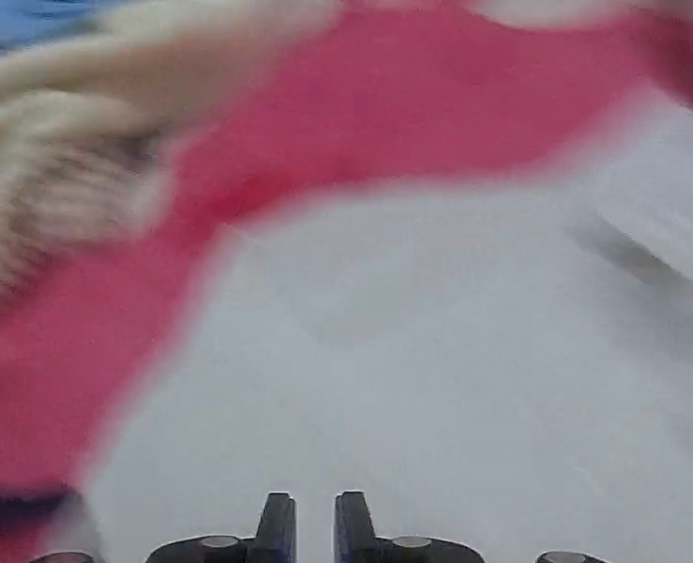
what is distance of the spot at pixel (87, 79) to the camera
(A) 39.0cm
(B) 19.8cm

(A)

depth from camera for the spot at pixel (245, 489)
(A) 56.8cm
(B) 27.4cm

(B)

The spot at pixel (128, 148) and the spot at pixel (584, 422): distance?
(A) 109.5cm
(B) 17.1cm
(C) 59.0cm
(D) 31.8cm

(D)

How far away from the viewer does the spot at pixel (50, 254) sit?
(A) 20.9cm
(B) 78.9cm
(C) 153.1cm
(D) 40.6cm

(D)

